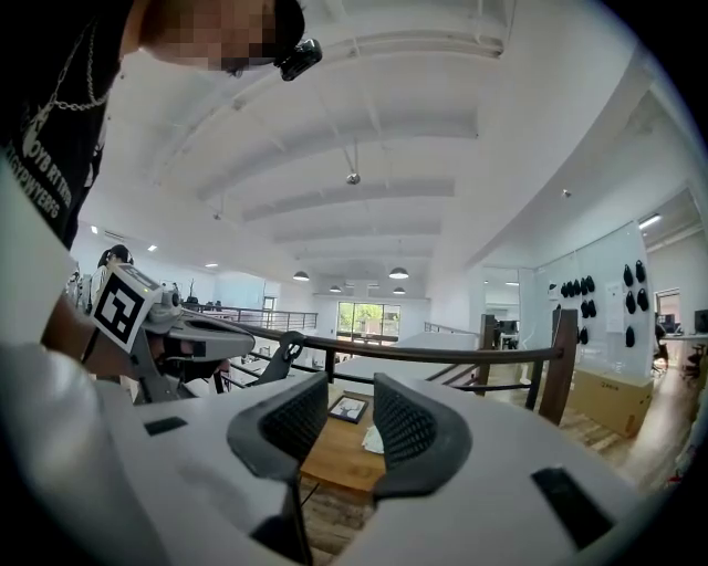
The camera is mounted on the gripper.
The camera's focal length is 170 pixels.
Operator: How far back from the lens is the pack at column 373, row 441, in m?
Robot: 0.451 m.
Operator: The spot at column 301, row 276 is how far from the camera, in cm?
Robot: 498.6 cm.
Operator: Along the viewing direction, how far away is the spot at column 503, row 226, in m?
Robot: 1.346 m.
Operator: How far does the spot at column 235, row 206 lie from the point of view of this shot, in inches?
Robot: 141.5 in.
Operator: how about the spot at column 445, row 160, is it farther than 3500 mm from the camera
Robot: Nope.
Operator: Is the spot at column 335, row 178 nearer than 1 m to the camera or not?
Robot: Nope.
